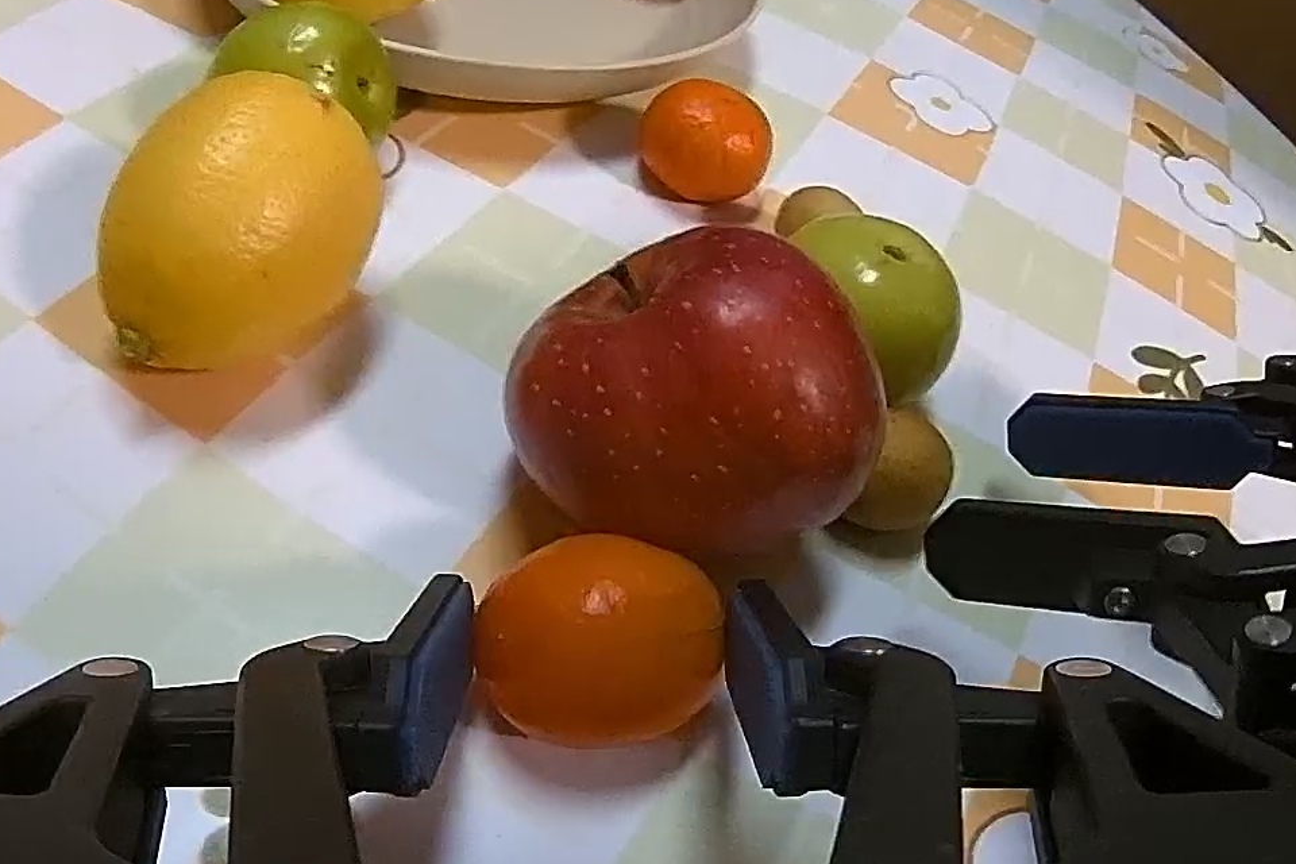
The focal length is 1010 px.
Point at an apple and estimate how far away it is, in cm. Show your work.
Location: (699, 397)
Edge pixels: (526, 472), (860, 333)
Span in pixels = √((860 − 526)² + (472 − 333)²) = 362 px
Real span ≈ 6.1 cm
Depth = focal length × real span ÷ span in pixels = 1010 × 6.1 ÷ 362 = 17.0 cm
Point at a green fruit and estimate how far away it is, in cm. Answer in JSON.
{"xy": [317, 45], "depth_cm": 22.2}
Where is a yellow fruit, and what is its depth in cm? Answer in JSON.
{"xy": [243, 215], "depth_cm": 17.3}
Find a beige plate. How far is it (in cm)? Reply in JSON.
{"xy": [528, 20], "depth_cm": 32.0}
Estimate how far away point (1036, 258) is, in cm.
30.0
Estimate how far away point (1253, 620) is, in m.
0.114
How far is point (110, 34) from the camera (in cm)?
27.6
